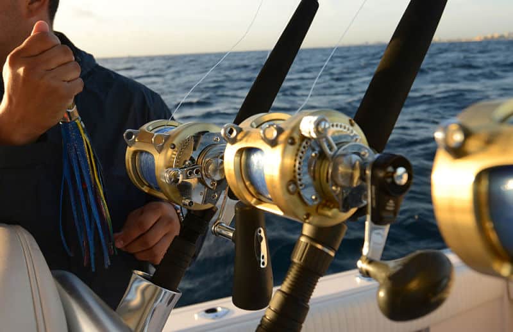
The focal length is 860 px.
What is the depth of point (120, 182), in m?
1.294
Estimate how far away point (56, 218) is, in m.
1.215
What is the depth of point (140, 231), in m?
1.162
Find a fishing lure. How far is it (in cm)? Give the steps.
Location: (84, 190)
Edge pixels: (69, 106), (93, 270)
Span in the image = √((93 - 69)² + (270 - 106)²) = 166 px
True span ≈ 21.0 cm
Distance from the camera = focal length · true span / span in the image = 860 · 21.0 / 166 = 108.8 cm
